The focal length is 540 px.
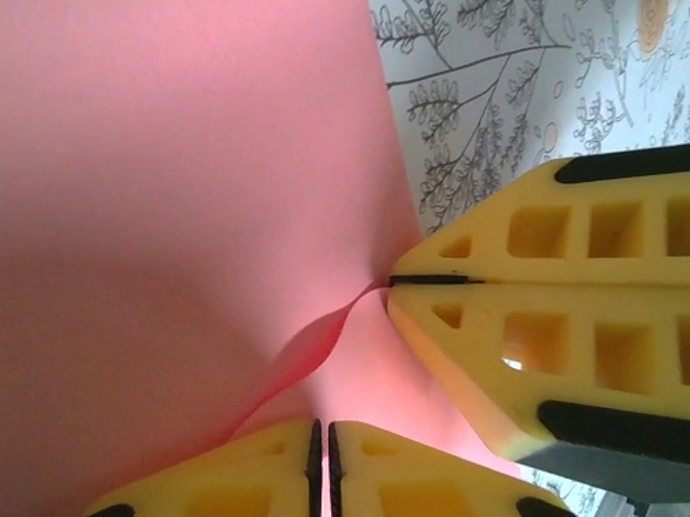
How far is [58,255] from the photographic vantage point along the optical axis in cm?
6.1

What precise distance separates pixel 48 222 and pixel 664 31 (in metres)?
0.251

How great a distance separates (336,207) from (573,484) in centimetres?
22.4

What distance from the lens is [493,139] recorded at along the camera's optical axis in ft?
0.442

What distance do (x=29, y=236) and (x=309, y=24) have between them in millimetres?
52

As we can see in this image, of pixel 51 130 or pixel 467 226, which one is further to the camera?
pixel 467 226

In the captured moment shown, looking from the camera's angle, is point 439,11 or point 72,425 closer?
point 72,425

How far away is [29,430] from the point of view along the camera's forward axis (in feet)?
0.205

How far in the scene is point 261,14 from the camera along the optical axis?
0.250 ft

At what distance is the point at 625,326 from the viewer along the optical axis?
8.3cm

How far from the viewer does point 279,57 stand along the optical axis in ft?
0.262

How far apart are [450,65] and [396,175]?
1.12 inches

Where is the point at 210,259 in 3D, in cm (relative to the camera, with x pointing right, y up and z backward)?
(-2.0, 0.0, -7.8)

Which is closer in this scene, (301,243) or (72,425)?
(72,425)

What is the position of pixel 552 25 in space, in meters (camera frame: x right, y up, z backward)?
(0.056, 0.063, -0.147)

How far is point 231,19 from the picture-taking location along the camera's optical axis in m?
0.072

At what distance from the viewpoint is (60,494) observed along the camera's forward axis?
0.220 ft
